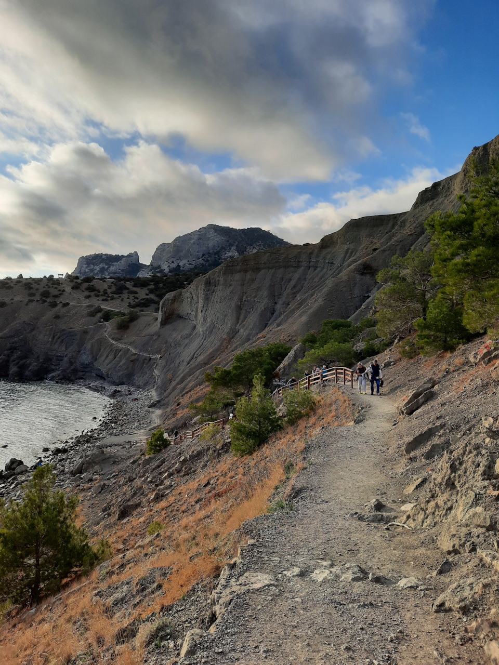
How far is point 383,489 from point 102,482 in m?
21.9

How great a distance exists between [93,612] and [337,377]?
55.7ft

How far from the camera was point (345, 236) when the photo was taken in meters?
60.8

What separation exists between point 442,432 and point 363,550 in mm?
4850

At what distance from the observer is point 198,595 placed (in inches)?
227

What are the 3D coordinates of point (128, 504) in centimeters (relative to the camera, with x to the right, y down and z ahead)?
(-614, 875, 1931)

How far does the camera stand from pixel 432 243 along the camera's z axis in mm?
17891

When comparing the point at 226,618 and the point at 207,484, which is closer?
the point at 226,618

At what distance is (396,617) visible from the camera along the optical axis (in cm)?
438

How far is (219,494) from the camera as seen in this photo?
13.5 metres

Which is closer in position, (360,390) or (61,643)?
(61,643)

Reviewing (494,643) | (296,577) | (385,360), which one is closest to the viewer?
(494,643)

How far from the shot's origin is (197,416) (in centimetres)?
3506

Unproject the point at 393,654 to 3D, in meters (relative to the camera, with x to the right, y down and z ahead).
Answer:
(1.45, 3.25, 3.84)

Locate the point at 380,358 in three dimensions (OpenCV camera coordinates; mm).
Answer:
(8842, 1768, 25609)

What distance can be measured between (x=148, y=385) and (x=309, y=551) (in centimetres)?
6239

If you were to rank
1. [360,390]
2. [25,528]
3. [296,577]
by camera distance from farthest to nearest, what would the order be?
1. [360,390]
2. [25,528]
3. [296,577]

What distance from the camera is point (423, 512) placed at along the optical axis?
21.5 ft

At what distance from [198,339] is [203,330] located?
1.75m

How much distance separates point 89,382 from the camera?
75188mm

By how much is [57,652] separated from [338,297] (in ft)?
149

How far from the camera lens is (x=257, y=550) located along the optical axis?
6.39 metres

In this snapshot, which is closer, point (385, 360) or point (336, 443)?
point (336, 443)
